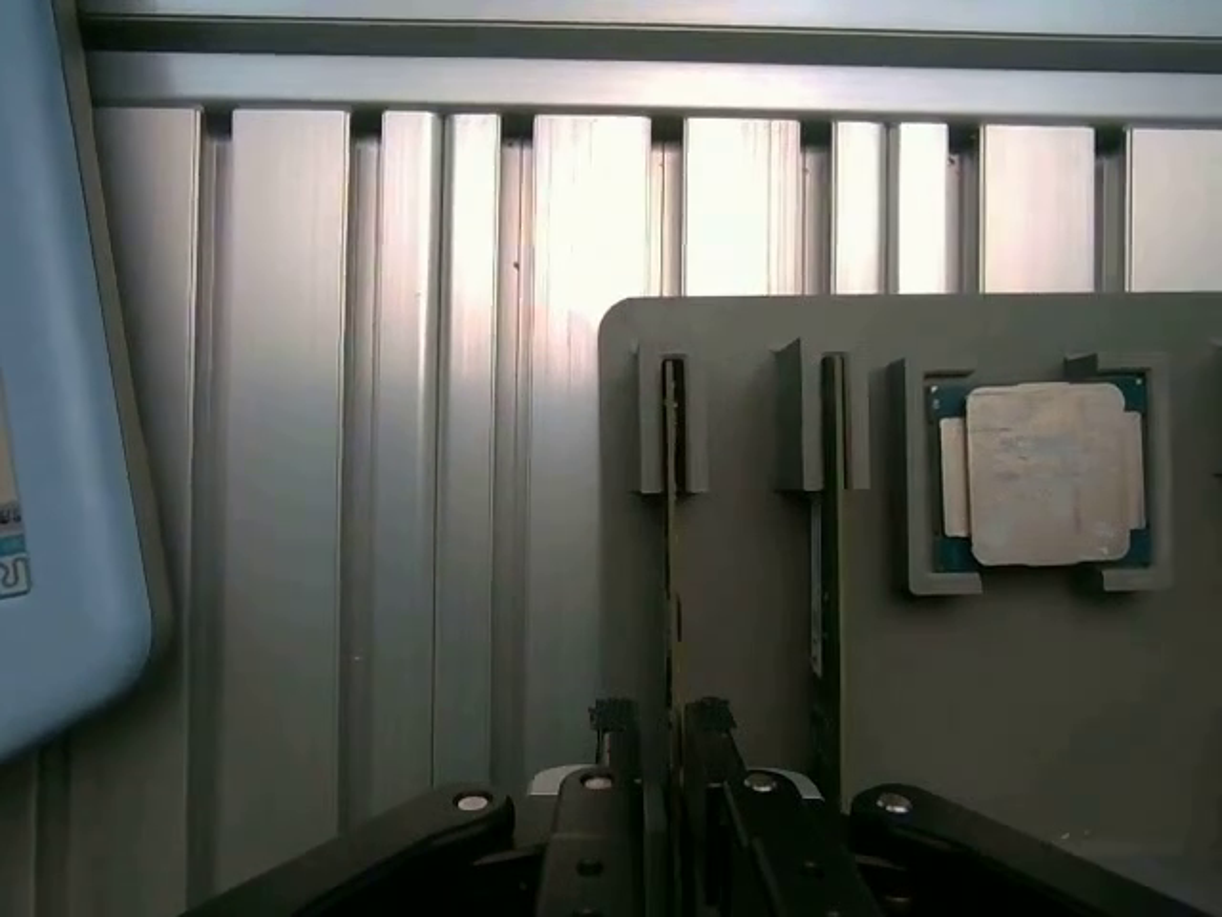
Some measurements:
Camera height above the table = 0.197 metres
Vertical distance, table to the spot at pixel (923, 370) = 0.018 metres
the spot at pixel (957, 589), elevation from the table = 0.018 metres
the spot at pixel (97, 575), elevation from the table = 0.034 metres
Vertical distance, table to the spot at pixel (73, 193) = 0.028 metres
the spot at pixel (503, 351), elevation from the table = 0.000 metres
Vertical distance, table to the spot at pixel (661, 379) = 0.029 metres
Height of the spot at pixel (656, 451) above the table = 0.028 metres
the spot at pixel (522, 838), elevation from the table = 0.096 metres
